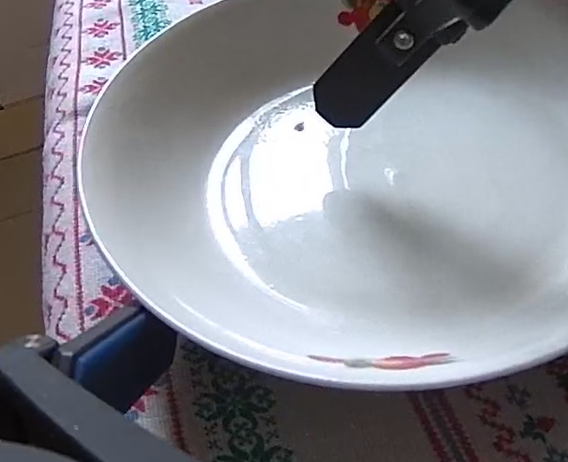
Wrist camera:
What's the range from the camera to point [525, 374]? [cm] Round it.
15 cm
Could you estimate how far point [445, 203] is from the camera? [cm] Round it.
18 cm
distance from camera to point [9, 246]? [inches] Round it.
40 in
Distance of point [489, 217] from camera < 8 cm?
nope
